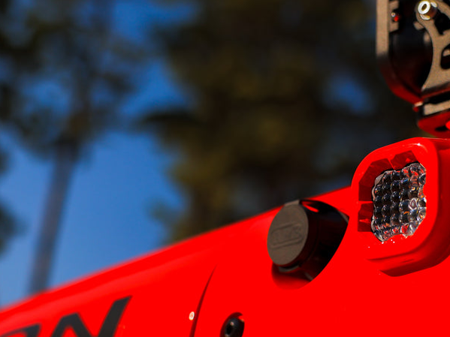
- Tell me the distance from the viewpoint to the square led light pod at (410, 203). No need to be exact.
- 0.64m
- How long is the led light lens at (398, 202) in actual size? No need to be exact.
- 0.05m
